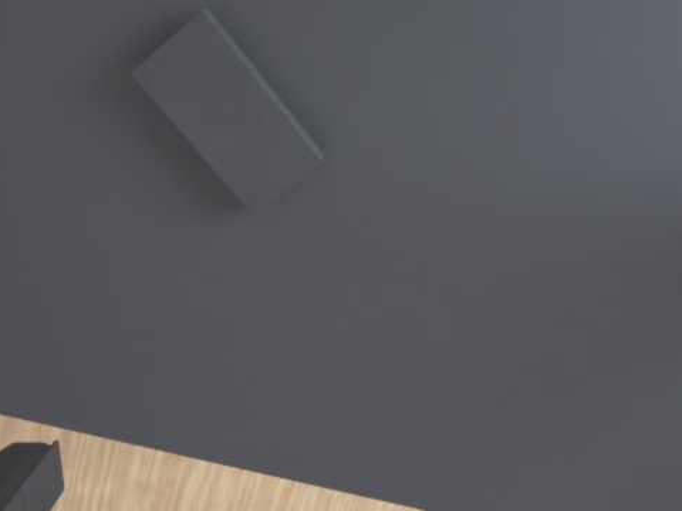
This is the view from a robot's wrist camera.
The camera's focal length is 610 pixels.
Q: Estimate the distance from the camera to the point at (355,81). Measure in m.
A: around 0.335 m
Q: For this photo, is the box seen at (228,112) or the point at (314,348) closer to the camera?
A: the box seen at (228,112)
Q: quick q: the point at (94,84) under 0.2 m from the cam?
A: no
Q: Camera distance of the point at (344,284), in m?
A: around 0.374 m
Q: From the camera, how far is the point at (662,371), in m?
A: around 0.398 m
